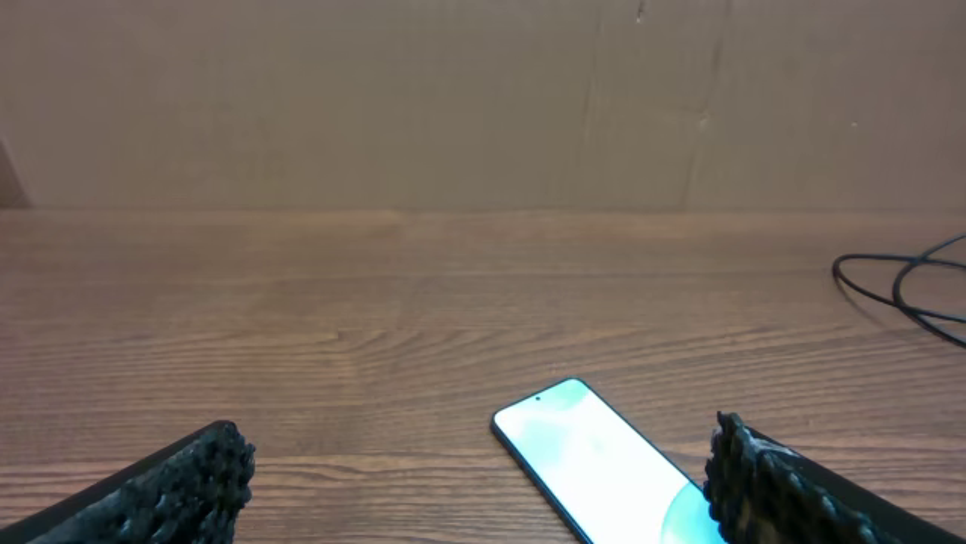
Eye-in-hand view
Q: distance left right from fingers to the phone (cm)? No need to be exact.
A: right: 8
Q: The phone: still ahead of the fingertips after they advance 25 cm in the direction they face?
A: no
